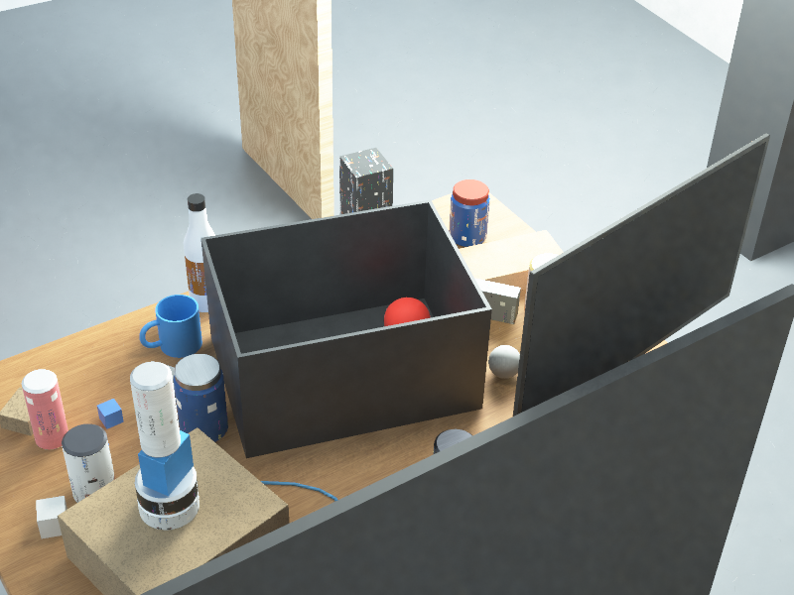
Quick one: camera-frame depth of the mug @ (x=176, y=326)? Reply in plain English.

About 210 cm from the camera.

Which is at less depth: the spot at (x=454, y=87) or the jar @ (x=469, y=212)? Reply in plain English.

The jar @ (x=469, y=212) sits closer.

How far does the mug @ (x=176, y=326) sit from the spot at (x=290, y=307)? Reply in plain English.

Around 21 cm.

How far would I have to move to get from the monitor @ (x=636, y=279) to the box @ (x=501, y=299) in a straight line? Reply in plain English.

About 37 cm.

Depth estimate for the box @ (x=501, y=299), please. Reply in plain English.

I'd estimate 220 cm.

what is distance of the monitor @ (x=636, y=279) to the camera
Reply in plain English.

About 188 cm from the camera.

